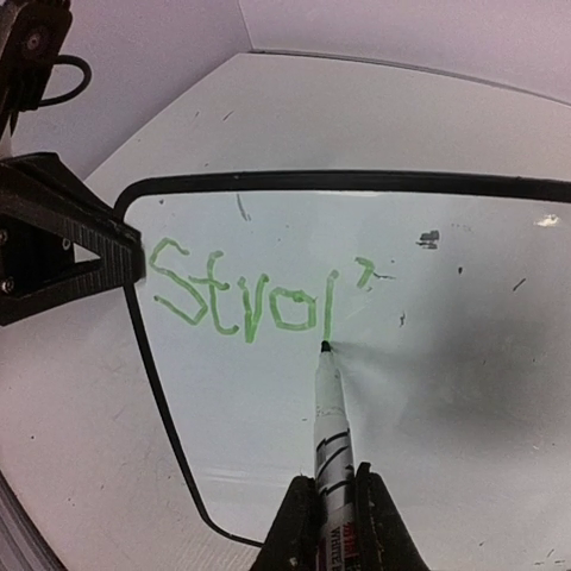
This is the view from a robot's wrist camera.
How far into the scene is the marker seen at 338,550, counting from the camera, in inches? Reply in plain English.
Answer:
From the lens, the marker seen at 338,550 is about 2.7 inches away.
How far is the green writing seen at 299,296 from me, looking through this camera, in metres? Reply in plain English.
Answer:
The green writing seen at 299,296 sits 0.135 metres from the camera.
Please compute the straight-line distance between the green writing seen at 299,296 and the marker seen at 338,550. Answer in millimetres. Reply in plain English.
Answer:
Taking depth into account, the green writing seen at 299,296 and the marker seen at 338,550 are 83 millimetres apart.
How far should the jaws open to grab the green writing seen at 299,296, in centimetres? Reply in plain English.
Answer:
The span of the green writing seen at 299,296 from edge to edge is 1.6 centimetres.
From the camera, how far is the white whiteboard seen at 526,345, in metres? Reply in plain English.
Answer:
Relative to the camera, the white whiteboard seen at 526,345 sits at a depth of 0.125 metres.
